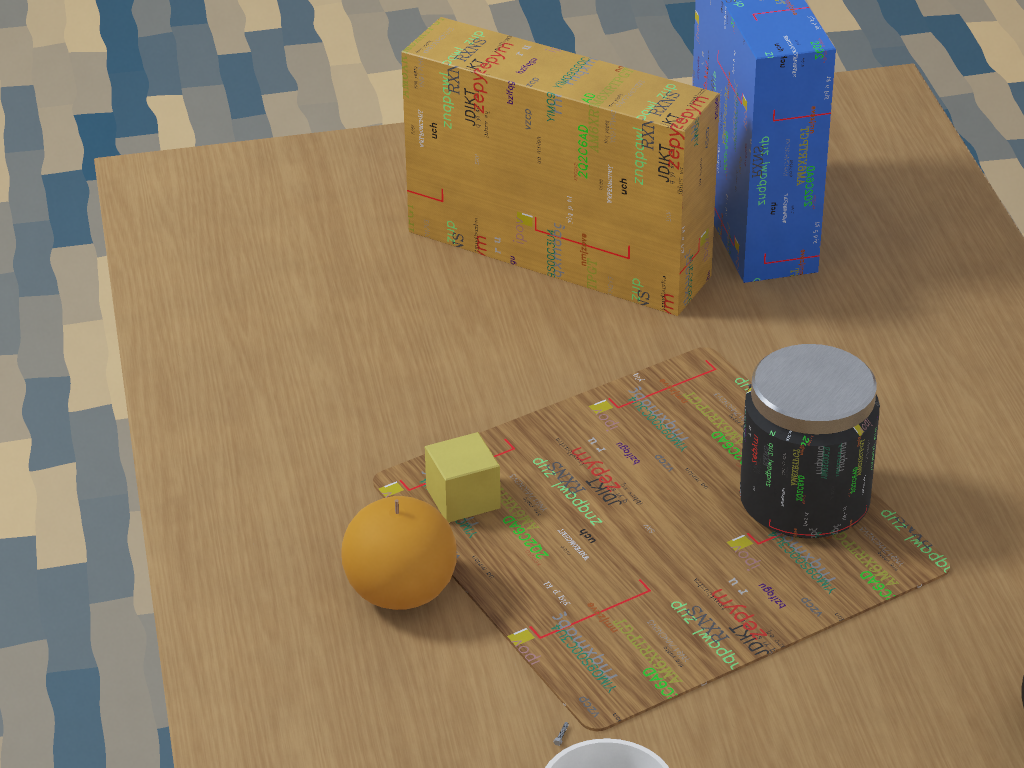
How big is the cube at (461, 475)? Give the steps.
Actual size ≈ 5.4 cm
Edges: (452, 439), (473, 515)
Size in the image = √((473 − 452)² + (515 − 439)²) = 79 px
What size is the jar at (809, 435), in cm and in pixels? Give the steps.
Actual size ≈ 13.0 cm
Edges: (802, 537), (817, 344)
Size in the image = √((817 − 802)² + (537 − 344)²) = 194 px
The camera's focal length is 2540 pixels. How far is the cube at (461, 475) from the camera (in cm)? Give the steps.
Distance = focal length × actual size / size in the image = 2540 × 5.4 / 79 = 173.6 cm
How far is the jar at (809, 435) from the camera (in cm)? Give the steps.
Distance = focal length × actual size / size in the image = 2540 × 13.0 / 194 = 170.2 cm
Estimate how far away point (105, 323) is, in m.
3.213
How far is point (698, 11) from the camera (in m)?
1.967
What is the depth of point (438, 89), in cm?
191.1
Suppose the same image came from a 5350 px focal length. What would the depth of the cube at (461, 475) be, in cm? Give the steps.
Distance = focal length × actual size / size in the image = 5350 × 5.4 / 79 = 365.7 cm
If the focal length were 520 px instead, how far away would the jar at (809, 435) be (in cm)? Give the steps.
Distance = focal length × actual size / size in the image = 520 × 13.0 / 194 = 34.8 cm
